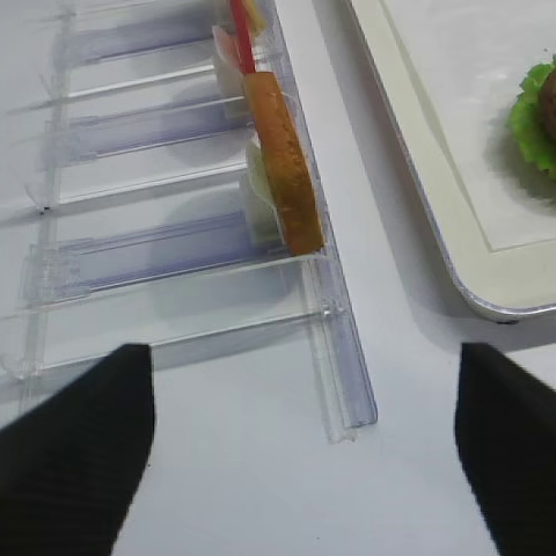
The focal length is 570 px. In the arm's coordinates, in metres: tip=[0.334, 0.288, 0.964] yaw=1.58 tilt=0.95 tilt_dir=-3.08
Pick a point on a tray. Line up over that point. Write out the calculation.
Tray: pixel (445, 246)
Where the gripper would land: (333, 516)
Gap right in the picture ≈ 0.071 m
Gap up in the picture ≈ 0.137 m
Picture right, in the arm's axes = (cos(yaw), sin(yaw)) = (cos(1.58), sin(1.58)) = (-0.009, 1.000)
Picture up, in the arm's axes = (-sin(yaw), cos(yaw)) = (-1.000, -0.009)
Move = gap right · picture right + gap up · picture up = 0.071 · (-0.009, 1.000) + 0.137 · (-1.000, -0.009) = (-0.138, 0.070) m
New position = tip + move = (0.334, 0.288) + (-0.138, 0.070) = (0.196, 0.358) m
Length of the move = √((-0.138)² + 0.070²) = 0.155 m
Already lined up (within 0.02 m)? 0.155 ≥ 0.02, so no
